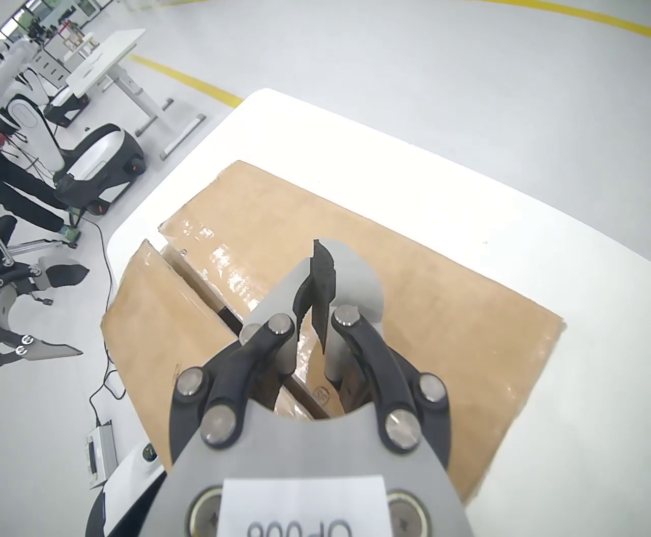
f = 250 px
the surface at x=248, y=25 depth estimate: 2.28 metres
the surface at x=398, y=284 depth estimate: 0.16 metres
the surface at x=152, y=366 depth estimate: 0.20 metres
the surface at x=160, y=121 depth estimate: 2.12 metres
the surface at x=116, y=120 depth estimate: 2.43 metres
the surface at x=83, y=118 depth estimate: 2.86 metres
